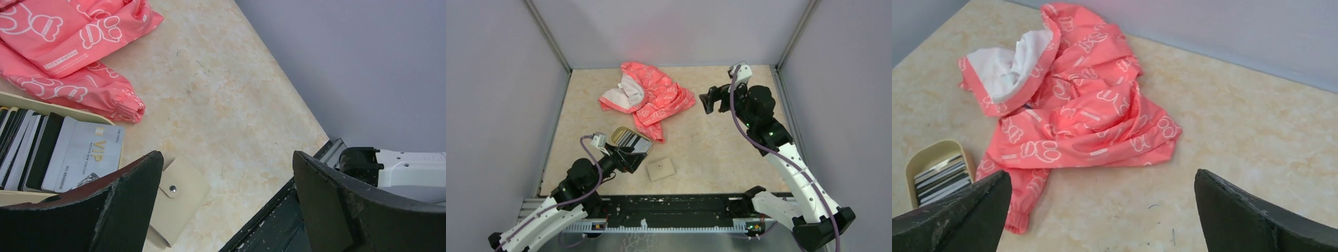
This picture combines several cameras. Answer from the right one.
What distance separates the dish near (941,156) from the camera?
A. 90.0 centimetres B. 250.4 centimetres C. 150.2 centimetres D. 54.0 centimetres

D

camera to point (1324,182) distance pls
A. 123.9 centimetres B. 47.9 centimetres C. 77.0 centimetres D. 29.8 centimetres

B

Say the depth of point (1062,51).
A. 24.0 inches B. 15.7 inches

A

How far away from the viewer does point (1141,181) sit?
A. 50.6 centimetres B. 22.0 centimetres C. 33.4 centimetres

A

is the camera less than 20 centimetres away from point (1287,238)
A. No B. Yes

B

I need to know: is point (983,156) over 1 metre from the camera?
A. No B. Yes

A

